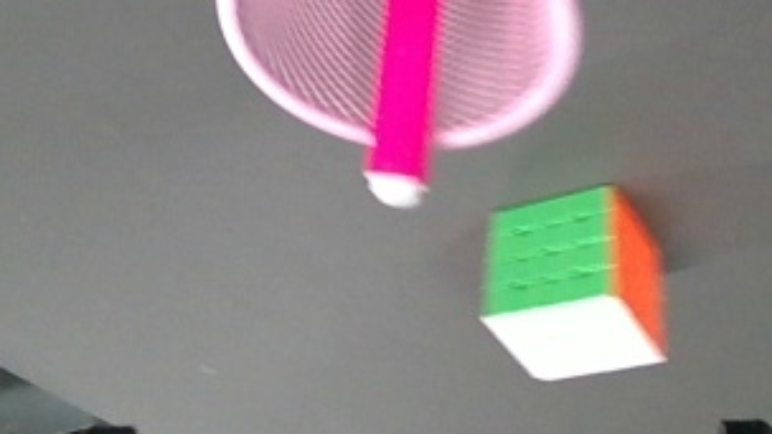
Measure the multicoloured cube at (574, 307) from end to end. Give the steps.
Physical span ≈ 8.3 cm
Edge pixels: (556, 195), (586, 375)
Apparent span = √((586 − 556)² + (375 − 195)²) = 182 px
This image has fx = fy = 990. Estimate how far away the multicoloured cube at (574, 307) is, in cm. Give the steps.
Depth = focal length × physical span / apparent span = 990 × 8.3 / 182 = 45.1 cm
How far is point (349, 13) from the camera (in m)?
0.298
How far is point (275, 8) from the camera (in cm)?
26.9
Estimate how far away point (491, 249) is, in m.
0.449
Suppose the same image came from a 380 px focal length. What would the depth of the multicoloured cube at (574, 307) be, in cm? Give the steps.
Depth = focal length × physical span / apparent span = 380 × 8.3 / 182 = 17.3 cm
